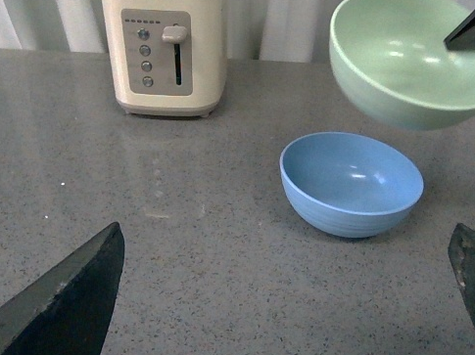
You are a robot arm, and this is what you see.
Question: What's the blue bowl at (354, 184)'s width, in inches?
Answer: 5.1in

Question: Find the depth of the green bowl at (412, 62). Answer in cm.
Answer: 37.5cm

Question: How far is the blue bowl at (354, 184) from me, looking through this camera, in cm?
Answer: 41.5cm

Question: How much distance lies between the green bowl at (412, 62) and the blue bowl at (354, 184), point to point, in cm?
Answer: 13.5cm

